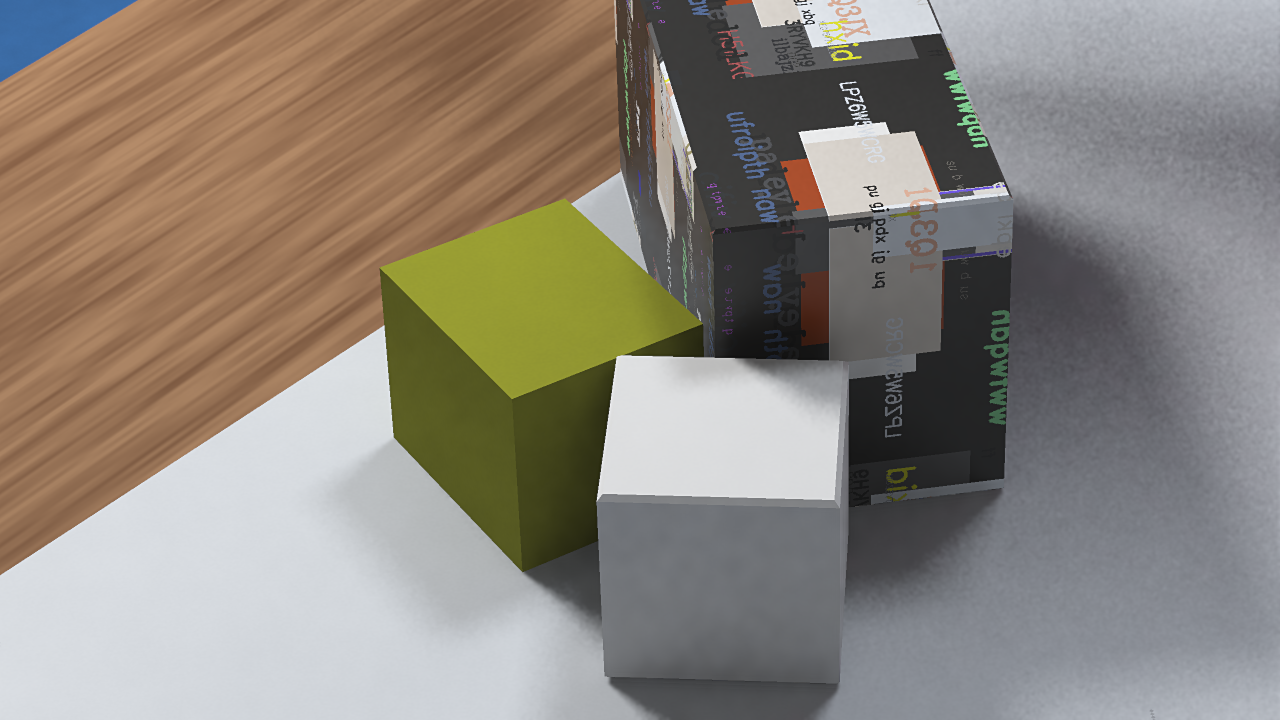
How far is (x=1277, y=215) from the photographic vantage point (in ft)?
3.085

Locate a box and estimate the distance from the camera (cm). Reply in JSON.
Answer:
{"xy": [830, 215], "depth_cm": 81.1}

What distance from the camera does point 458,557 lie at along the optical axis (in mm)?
847

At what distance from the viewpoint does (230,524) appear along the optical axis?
0.858 meters

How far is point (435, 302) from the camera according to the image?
84.3 cm

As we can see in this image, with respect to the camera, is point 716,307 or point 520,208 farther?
point 520,208

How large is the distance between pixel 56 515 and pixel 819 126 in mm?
187

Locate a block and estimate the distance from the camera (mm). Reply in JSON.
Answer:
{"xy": [521, 369], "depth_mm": 823}

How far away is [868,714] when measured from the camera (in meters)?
0.804

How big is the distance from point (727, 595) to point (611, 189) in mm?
184

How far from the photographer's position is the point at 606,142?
978 mm

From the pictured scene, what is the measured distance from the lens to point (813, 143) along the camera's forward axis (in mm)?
832

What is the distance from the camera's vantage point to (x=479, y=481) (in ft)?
2.776

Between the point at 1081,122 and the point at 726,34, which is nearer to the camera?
the point at 726,34

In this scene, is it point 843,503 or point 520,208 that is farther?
point 520,208

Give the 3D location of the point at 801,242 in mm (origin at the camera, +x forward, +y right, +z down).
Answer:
(812, 33, -24)

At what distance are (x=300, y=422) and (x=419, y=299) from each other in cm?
5.8

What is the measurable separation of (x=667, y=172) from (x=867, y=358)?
2.70 inches

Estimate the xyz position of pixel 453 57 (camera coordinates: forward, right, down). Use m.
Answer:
(1.011, -0.047, -0.077)
